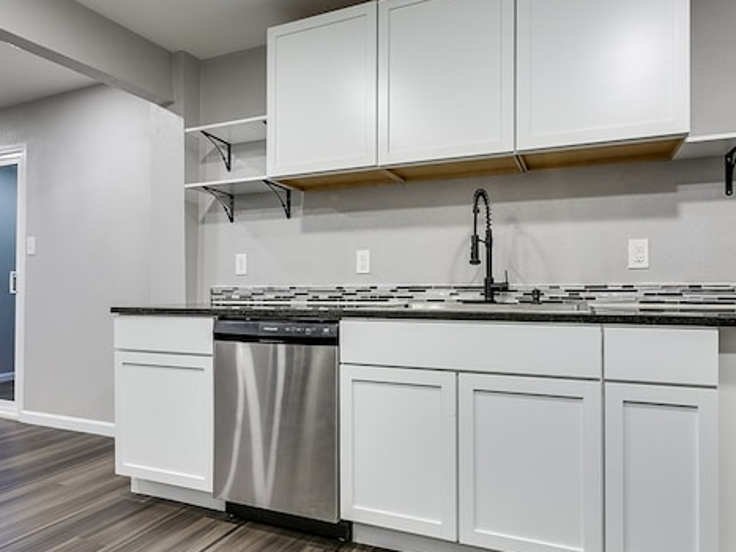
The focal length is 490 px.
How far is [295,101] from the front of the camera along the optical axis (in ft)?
7.51

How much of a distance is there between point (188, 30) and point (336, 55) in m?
0.97

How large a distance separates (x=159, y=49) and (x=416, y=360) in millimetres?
2337

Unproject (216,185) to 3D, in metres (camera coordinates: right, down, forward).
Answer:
(-0.76, -0.46, 2.61)

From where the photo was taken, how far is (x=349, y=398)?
1.77m

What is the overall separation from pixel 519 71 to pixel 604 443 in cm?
135

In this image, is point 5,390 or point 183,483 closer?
point 183,483

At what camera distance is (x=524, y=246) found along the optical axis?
2.13m

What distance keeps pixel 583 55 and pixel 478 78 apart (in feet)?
1.28

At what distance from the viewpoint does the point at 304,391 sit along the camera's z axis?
184 cm

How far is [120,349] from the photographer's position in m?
2.31

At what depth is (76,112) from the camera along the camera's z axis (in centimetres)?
360

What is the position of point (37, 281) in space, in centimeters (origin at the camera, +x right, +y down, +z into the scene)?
(-235, 5, 373)

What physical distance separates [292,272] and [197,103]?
1166mm

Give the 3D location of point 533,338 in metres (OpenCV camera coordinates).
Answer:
(0.51, 0.19, 1.47)

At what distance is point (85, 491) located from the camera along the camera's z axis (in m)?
2.44

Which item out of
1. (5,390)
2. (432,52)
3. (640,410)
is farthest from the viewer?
(5,390)

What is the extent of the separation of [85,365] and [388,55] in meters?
2.85

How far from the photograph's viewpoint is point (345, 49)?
2.18 m

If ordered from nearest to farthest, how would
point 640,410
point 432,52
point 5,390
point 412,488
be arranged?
point 640,410
point 412,488
point 432,52
point 5,390

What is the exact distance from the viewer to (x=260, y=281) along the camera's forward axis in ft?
9.07

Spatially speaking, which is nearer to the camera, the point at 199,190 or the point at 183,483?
the point at 183,483

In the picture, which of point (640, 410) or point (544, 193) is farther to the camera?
point (544, 193)
